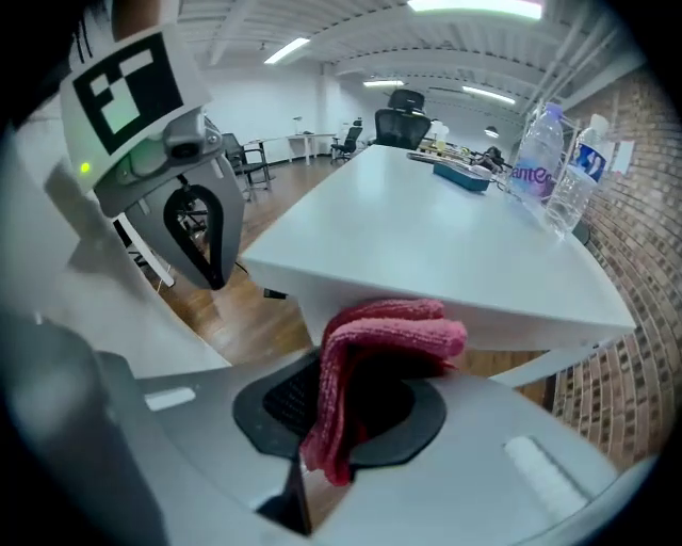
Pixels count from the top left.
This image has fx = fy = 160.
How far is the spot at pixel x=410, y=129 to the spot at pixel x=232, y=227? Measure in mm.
1745 mm
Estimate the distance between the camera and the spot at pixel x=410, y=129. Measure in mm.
1140 mm
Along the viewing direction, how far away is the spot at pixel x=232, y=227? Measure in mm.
107 mm
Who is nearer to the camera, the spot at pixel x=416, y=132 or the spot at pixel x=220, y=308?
the spot at pixel x=220, y=308
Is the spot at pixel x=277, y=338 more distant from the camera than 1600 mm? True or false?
false
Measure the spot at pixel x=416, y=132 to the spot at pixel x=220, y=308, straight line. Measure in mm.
2086 mm
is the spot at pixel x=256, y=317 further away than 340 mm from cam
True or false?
true
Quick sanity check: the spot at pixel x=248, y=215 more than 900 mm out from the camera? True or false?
true
